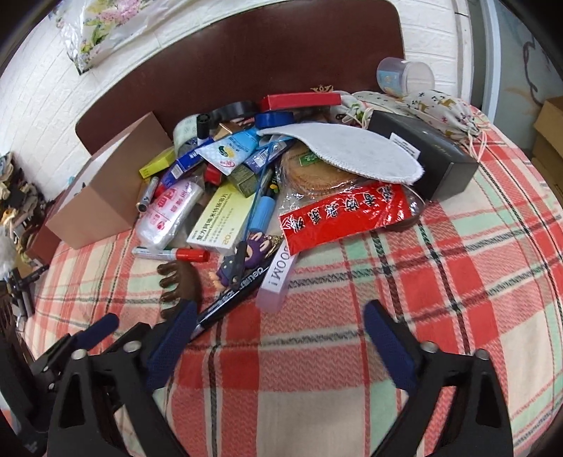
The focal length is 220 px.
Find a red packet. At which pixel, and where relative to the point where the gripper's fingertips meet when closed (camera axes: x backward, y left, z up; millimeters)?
(345, 214), offset (-31, -49, 56)

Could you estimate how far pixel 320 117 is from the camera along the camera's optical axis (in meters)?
0.276

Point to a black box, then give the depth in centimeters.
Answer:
(425,155), 14.4 centimeters

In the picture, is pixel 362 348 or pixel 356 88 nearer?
pixel 362 348

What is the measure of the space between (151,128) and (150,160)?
3.28 inches

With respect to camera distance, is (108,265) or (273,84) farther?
(273,84)

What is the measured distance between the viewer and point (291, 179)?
198mm

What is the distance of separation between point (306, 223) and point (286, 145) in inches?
4.69

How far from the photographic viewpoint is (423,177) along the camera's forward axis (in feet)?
0.505

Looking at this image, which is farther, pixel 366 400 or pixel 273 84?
pixel 273 84

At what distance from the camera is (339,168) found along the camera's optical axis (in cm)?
16.9

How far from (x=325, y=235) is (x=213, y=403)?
0.548 feet

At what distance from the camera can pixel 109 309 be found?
0.230m

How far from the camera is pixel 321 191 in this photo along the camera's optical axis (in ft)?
0.561

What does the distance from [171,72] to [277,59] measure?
22.4 cm

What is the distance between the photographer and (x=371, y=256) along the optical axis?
7.05 inches

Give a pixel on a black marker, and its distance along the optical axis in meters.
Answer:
[232, 295], 0.183 meters

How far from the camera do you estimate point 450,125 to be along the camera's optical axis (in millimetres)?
201

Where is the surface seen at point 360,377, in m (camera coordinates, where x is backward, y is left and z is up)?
(-0.122, -0.056, -0.096)

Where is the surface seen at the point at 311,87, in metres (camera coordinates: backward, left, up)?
(-0.361, -0.064, 0.312)

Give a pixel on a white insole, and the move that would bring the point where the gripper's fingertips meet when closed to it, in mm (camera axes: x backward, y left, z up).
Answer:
(348, 155), offset (-37, -56, 107)
